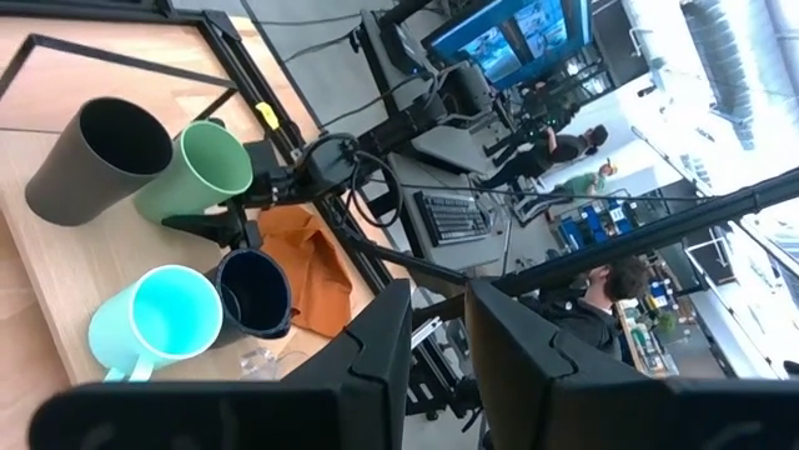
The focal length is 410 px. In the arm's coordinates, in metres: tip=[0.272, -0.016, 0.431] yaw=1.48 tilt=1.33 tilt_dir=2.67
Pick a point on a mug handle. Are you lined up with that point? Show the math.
Mug handle: at (142, 370)
Spot straight below the gripper: left of the image
Offset right in the image ≈ 0.065 m
Offset up in the image ≈ 0.084 m
Image right, in the arm's axes = (cos(yaw), sin(yaw)) = (cos(1.48), sin(1.48)) = (0.091, 0.996)
Image up, in the arm's axes = (-sin(yaw), cos(yaw)) = (-0.996, 0.091)
Move = offset right · image right + offset up · image up = 0.065 · (0.091, 0.996) + 0.084 · (-0.996, 0.091) = (-0.078, 0.072) m
Goal = tip + move = (0.272, -0.016) + (-0.078, 0.072) = (0.194, 0.056) m
Length of the move = √((-0.078)² + 0.072²) = 0.106 m
Lined up (within 0.02 m)? 0.106 ≥ 0.02, so no
